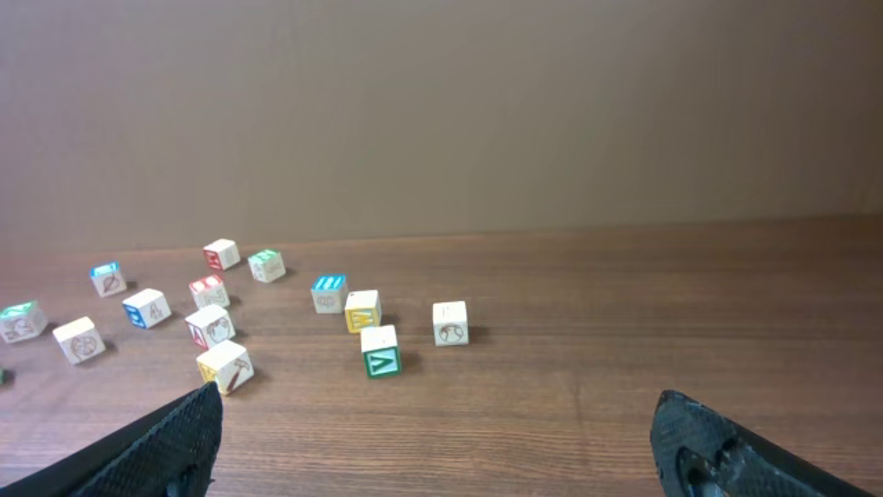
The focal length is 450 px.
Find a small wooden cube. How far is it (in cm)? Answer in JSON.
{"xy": [225, 363], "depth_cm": 36.7}
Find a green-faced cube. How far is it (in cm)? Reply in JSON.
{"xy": [381, 356], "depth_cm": 37.1}
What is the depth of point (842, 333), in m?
0.37
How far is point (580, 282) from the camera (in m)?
0.48
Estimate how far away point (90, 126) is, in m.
0.61
